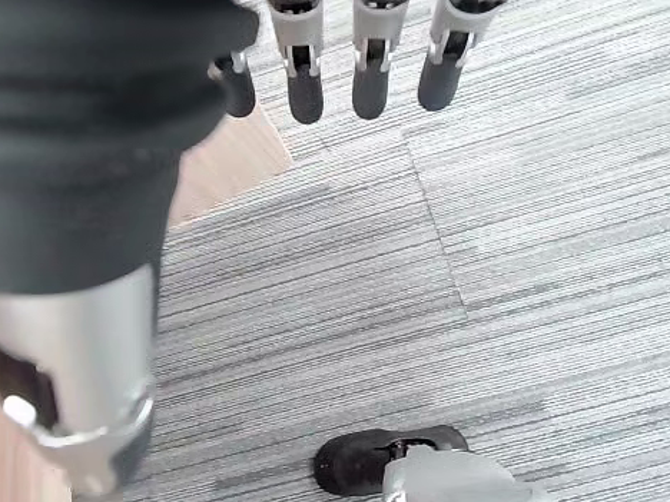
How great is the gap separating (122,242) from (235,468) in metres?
0.56

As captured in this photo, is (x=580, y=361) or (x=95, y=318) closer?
(x=95, y=318)

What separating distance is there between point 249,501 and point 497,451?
0.29 meters

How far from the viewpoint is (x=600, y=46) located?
2.123 feet

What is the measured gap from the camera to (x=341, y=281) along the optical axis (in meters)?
0.59

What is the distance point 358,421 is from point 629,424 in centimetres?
28.9

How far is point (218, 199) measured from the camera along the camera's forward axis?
2.018 feet

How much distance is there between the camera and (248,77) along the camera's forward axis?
0.16 metres

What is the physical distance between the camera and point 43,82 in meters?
0.04

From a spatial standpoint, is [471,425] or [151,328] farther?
[471,425]

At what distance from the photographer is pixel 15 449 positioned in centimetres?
51.1

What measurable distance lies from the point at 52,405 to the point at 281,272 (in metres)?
0.53

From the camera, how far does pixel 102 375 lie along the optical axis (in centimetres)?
7.1

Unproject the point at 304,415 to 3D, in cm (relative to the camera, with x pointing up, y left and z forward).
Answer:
(-19.9, 3.8, 55.4)

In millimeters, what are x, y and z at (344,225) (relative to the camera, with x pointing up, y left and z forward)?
(35, -12, 611)

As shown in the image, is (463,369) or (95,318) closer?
(95,318)

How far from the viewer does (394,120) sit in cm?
64.5

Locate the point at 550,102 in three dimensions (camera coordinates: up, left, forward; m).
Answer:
(0.198, -0.283, 0.633)

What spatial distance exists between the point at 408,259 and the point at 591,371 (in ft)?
0.76

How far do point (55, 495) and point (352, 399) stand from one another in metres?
0.37

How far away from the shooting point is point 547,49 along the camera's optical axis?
0.65m
